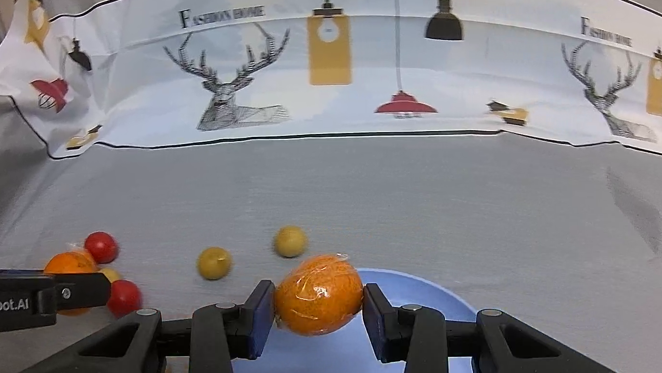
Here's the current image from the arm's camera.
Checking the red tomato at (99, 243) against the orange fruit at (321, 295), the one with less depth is the orange fruit.
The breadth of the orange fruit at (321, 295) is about 3.5 cm.
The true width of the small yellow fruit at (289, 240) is 2.8 cm.
